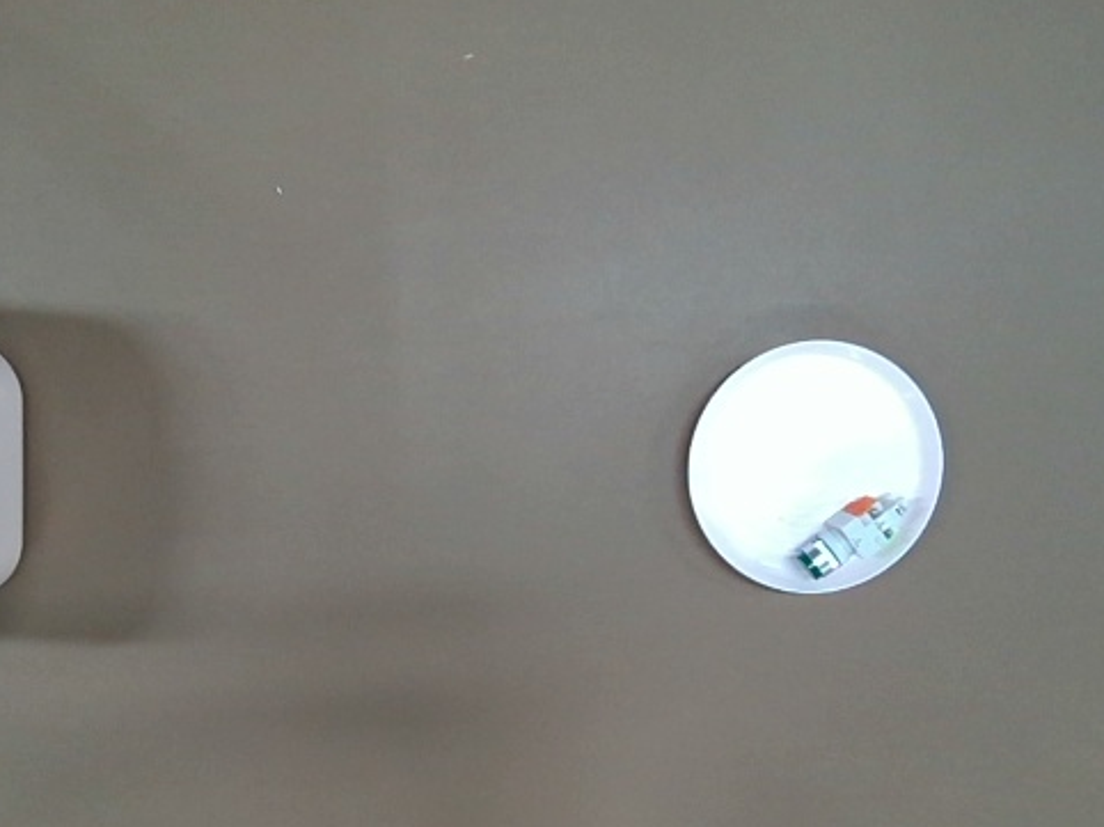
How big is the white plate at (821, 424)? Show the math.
Physical size ≈ 18.5 cm
Edge pixels: (702, 524), (932, 409)
Size in the image = √((932 - 702)² + (524 - 409)²) = 257 px
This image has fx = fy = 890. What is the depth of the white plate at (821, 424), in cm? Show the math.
Depth = focal length · physical size / size in the image = 890 · 18.5 / 257 = 64.1 cm
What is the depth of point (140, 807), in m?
0.721
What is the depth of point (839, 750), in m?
0.692
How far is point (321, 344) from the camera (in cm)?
66.5
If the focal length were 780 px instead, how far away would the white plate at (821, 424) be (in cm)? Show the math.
Depth = focal length · physical size / size in the image = 780 · 18.5 / 257 = 56.1 cm
